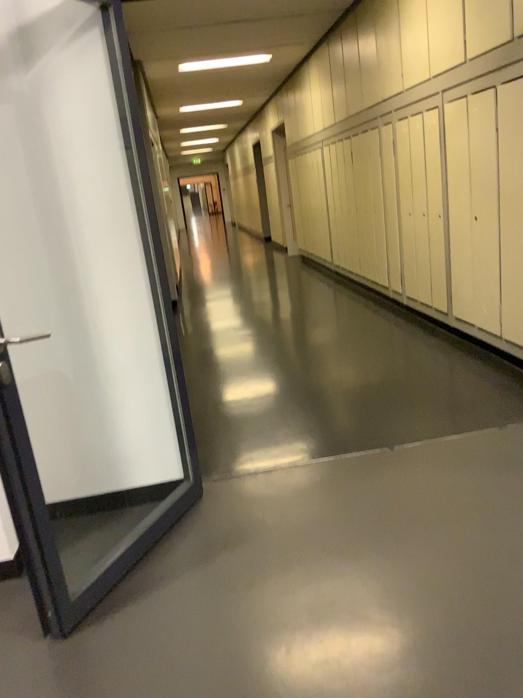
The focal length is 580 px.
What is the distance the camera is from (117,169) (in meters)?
2.42

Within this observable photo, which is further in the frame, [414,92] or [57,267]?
[414,92]

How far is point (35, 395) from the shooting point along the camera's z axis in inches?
103

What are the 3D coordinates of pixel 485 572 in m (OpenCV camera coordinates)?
(0.79, 0.81, 2.03)

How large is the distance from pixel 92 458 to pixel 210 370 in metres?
2.11

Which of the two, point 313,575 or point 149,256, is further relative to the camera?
point 149,256

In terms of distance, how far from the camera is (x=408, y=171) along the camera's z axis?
4.85 m

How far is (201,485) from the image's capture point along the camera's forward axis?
2.89 meters

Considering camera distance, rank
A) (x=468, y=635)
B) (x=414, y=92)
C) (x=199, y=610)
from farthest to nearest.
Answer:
(x=414, y=92), (x=199, y=610), (x=468, y=635)

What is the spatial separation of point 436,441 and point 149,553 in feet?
5.11

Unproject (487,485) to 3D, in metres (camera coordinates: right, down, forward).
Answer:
(1.01, 0.64, 2.57)

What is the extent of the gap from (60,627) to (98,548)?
1.35 feet

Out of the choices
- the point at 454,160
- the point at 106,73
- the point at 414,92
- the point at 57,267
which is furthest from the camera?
the point at 414,92

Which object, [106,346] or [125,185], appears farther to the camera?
[106,346]

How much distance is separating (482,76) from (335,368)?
2195 millimetres

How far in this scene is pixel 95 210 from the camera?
2451mm

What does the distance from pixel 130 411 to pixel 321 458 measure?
3.31 feet

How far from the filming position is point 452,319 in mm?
4605

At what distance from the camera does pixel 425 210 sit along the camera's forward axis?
4.72 metres

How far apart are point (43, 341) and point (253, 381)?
2.07 metres

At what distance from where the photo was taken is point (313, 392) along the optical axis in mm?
3988

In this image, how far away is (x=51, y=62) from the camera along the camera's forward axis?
7.54 ft

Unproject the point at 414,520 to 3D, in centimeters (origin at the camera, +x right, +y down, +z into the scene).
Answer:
(63, 74, 238)
